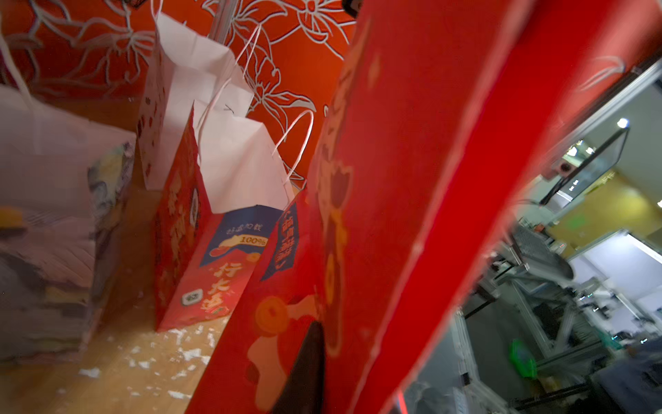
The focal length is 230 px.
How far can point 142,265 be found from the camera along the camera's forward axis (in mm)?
401

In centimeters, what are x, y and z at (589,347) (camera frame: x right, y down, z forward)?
(256.9, 139.9, 233.8)

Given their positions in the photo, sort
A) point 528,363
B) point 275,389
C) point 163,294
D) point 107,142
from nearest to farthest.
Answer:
1. point 275,389
2. point 107,142
3. point 163,294
4. point 528,363

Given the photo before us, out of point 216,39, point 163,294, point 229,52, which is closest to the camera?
point 163,294

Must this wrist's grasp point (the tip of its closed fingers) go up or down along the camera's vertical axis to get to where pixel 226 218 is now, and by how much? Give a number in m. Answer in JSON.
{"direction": "up", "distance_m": 0.033}

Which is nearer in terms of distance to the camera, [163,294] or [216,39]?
[163,294]

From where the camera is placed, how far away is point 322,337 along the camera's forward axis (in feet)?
0.281

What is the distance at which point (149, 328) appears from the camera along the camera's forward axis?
1.156ft

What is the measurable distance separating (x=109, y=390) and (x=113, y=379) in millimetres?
11

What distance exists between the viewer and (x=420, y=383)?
0.589m

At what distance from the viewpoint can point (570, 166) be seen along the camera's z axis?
0.629m

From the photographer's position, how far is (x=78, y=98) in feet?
1.851

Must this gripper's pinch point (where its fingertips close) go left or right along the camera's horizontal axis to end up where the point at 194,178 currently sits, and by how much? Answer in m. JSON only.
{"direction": "left", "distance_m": 0.169}

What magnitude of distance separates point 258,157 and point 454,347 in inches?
32.81

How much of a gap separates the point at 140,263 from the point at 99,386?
0.167 m

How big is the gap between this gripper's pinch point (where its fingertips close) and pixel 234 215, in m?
0.196

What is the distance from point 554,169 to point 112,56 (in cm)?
120.7

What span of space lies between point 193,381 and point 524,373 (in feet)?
10.865

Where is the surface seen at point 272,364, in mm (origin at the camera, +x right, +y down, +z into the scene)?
(-26, 65, 98)

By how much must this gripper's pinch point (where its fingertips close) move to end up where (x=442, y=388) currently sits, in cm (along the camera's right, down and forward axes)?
(28.7, 42.3, 52.5)

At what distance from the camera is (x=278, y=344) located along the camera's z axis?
0.331 feet

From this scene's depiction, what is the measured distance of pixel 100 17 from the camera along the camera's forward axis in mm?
516

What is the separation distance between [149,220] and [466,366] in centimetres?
96.0

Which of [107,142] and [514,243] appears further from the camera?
[514,243]

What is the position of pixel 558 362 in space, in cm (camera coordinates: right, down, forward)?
(242.3, 165.1, 250.9)

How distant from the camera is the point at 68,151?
198mm

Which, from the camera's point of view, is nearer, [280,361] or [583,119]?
[280,361]
